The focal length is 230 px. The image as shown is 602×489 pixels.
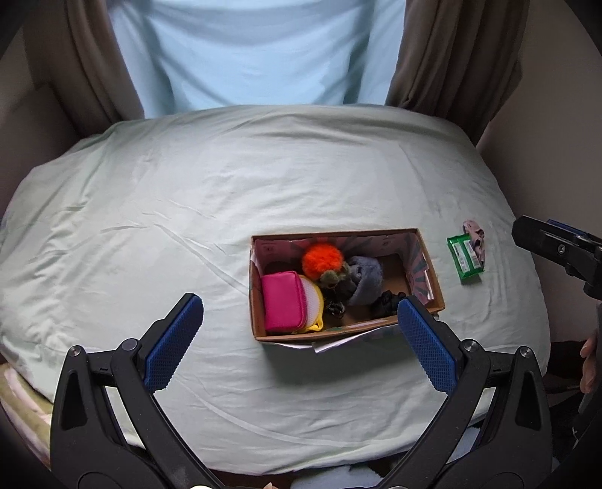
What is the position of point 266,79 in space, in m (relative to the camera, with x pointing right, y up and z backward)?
(-0.135, 0.641, -0.774)

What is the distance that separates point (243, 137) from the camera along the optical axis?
633 mm

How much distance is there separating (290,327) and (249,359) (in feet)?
0.306

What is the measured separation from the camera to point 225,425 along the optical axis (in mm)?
265

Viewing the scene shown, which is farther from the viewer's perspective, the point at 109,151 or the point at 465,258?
the point at 109,151

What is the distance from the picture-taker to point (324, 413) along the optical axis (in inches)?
11.28

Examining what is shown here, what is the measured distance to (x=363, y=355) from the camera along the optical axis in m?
0.346

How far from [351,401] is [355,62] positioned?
107.9cm

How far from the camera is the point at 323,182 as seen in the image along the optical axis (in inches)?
21.84

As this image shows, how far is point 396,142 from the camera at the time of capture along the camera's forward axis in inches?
26.70

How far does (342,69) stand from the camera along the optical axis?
2.473 feet

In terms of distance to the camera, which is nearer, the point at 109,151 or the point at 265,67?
the point at 109,151

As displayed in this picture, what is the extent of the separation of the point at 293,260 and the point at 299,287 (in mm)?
71

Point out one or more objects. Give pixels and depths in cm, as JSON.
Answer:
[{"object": "pink pouch", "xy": [282, 304], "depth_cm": 34.3}, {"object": "cardboard box", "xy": [256, 301], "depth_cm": 32.5}]

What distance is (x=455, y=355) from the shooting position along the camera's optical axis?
60 mm

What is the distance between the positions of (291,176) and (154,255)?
36.7cm

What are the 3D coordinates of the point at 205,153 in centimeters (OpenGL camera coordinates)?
(-26.9, 24.2, -59.3)

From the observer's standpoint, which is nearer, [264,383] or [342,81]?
[264,383]
